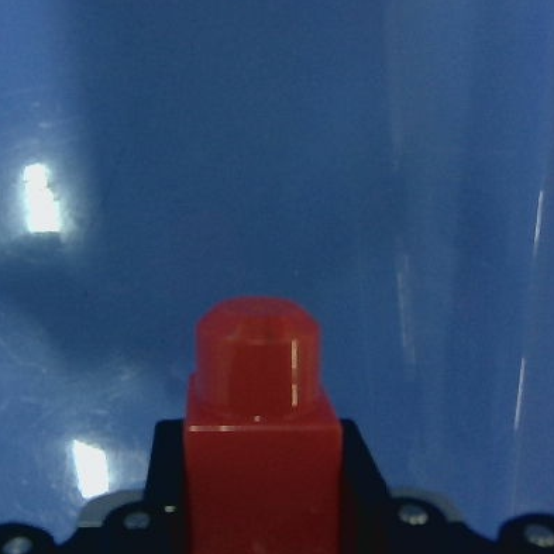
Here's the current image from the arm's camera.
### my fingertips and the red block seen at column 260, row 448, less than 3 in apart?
Yes.

